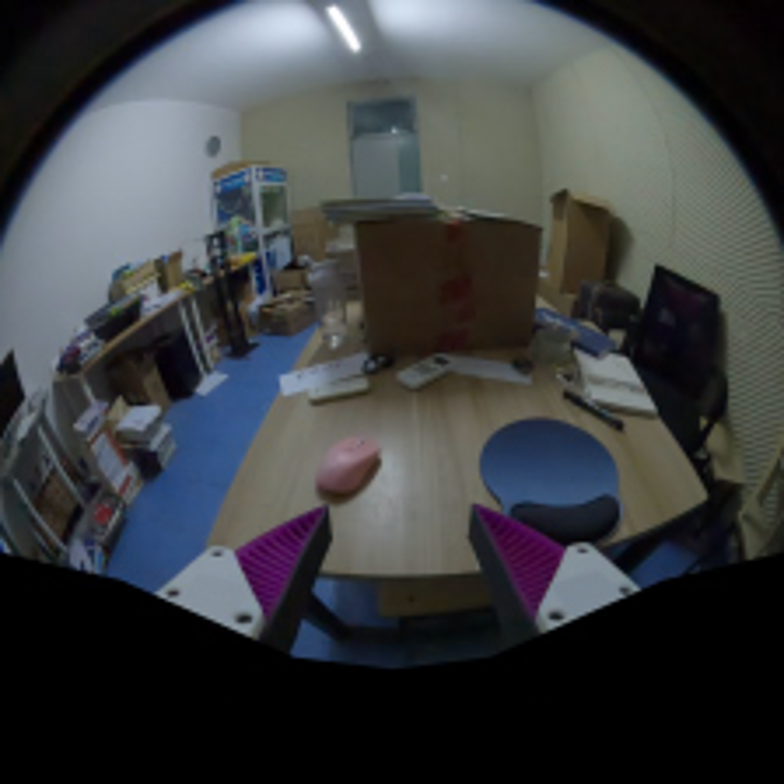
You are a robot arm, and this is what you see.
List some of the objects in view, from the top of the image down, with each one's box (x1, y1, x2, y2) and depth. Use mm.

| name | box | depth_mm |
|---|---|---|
| cardboard box | [546, 189, 612, 294] | 1716 |
| cardboard box | [290, 206, 340, 262] | 3000 |
| cardboard box | [357, 217, 542, 354] | 618 |
| cardboard box | [154, 252, 186, 294] | 1841 |
| clear plastic bottle | [308, 259, 346, 350] | 712 |
| cardboard box | [273, 270, 308, 294] | 3130 |
| cardboard box | [259, 298, 315, 336] | 2712 |
| white notebook | [574, 346, 658, 416] | 554 |
| white remote control | [396, 354, 452, 388] | 623 |
| white paper sheet | [280, 354, 368, 396] | 651 |
| white paper sheet | [448, 354, 532, 385] | 661 |
| white remote control | [308, 374, 371, 402] | 604 |
| blue mouse pad | [480, 420, 620, 514] | 405 |
| pink computer mouse | [315, 438, 382, 494] | 399 |

